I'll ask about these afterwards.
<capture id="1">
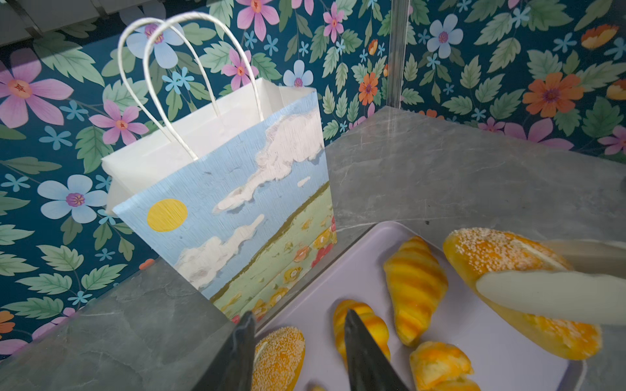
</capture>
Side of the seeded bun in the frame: right.
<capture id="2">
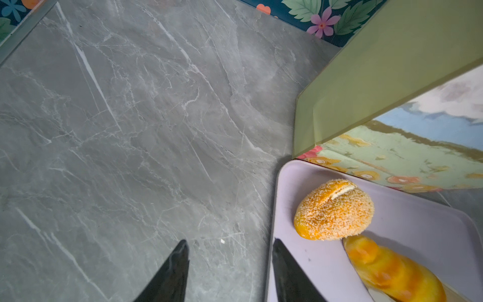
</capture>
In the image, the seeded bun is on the right.
